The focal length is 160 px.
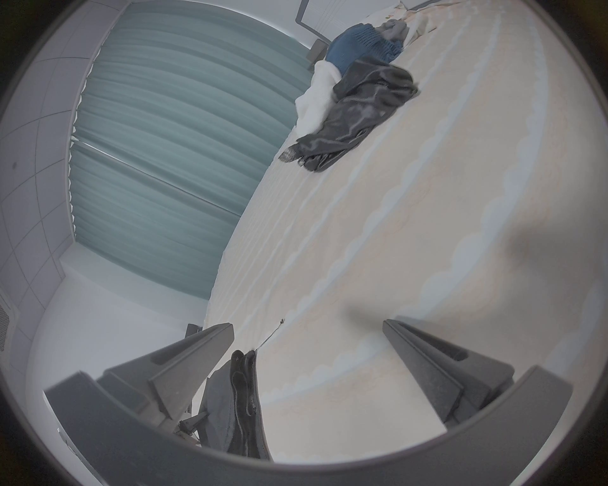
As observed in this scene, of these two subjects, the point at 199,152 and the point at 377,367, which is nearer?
the point at 377,367

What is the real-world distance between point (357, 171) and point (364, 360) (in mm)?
193

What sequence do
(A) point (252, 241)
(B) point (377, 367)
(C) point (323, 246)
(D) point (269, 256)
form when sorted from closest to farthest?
(B) point (377, 367), (C) point (323, 246), (D) point (269, 256), (A) point (252, 241)

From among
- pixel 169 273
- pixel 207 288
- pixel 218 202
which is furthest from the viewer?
pixel 207 288

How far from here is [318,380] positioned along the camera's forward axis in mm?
116

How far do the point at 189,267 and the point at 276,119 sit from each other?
200.0cm

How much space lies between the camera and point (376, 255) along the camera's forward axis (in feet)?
0.407

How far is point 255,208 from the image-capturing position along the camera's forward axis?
0.804 metres

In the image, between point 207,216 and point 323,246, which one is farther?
point 207,216

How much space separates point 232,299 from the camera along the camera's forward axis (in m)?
0.477

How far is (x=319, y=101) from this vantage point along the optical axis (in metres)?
0.231

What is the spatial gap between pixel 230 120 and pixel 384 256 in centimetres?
162.2

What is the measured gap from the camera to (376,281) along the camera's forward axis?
0.115 m

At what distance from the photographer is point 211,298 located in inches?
40.45

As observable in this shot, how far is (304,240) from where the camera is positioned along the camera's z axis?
0.758 ft

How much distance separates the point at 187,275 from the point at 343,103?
2.498 metres

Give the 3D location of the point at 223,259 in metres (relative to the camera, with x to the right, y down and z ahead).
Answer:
(-0.646, 0.133, 1.243)

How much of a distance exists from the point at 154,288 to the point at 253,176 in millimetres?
2188

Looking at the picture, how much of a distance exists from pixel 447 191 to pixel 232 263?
78.6 cm

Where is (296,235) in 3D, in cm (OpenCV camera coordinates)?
(-1.0, -1.3, 25.9)

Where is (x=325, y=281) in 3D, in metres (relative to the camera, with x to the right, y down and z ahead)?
(0.022, 0.039, 0.164)

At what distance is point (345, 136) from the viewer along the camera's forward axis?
20.9 centimetres
